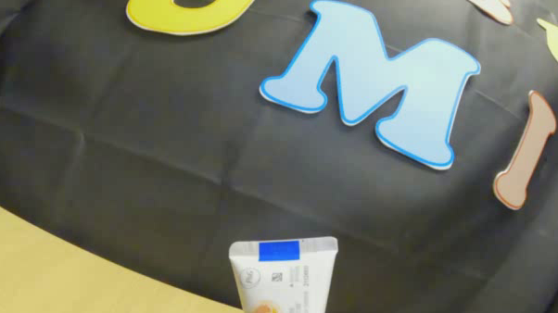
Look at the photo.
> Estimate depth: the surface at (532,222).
56.5 cm
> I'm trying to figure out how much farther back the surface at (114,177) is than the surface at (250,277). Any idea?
47.4 cm
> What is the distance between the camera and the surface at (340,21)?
60.8 cm
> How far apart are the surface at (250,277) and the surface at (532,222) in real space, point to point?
84.8 cm
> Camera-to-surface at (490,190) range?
56.3 cm
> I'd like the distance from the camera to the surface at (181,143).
57.4 cm
